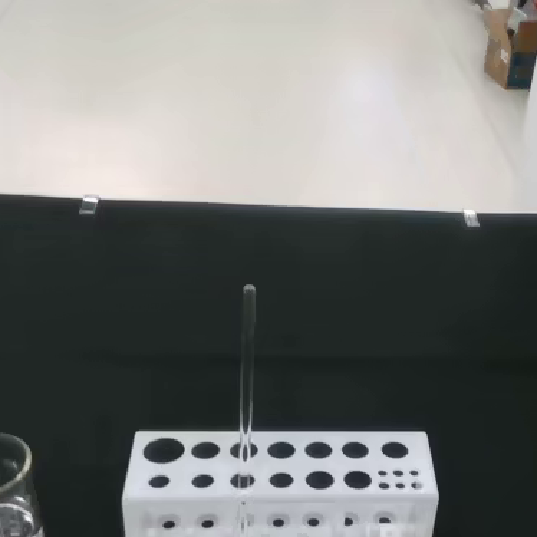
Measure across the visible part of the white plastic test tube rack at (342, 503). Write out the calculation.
True size ≈ 22.7 cm
Opposite edges: (125, 521), (434, 521)
Size in pixels = 434 - 125 = 309 px
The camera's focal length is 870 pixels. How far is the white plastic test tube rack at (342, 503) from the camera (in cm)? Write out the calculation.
Depth = focal length × true size / size in pixels = 870 × 22.7 / 309 = 63.9 cm
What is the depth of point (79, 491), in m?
0.74
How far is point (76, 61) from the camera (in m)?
3.32
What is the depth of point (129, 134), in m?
2.91
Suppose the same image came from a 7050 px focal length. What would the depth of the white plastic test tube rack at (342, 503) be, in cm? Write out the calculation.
Depth = focal length × true size / size in pixels = 7050 × 22.7 / 309 = 517.9 cm
